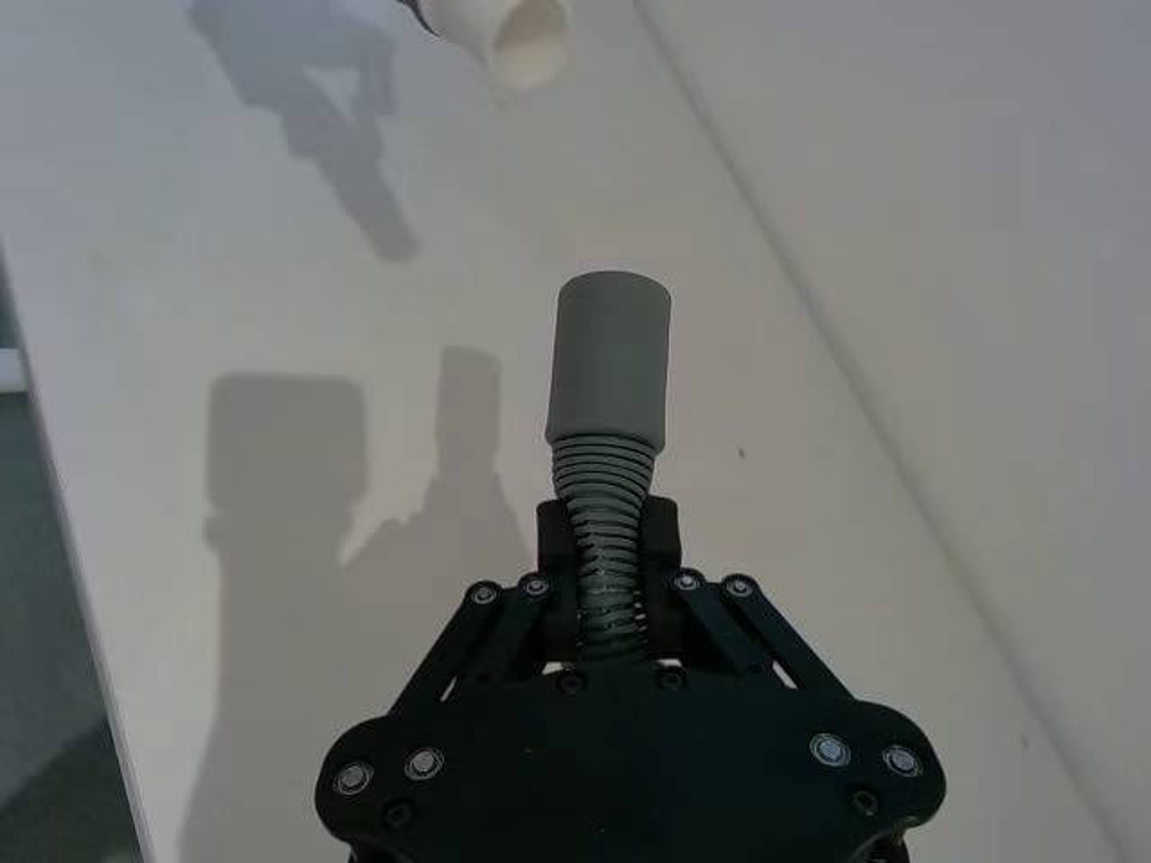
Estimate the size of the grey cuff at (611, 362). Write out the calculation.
Physical size ≈ 4.0 cm
Edges: (605, 433), (620, 272)
Apparent size = √((620 − 605)² + (433 − 272)²) = 162 px
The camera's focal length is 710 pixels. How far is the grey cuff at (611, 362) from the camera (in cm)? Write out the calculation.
Depth = focal length × physical size / apparent size = 710 × 4.0 / 162 = 17.5 cm
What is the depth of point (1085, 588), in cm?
45.3
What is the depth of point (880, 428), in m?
0.51
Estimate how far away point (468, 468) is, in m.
0.31
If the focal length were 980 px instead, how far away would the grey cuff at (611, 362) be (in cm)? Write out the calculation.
Depth = focal length × physical size / apparent size = 980 × 4.0 / 162 = 24.2 cm
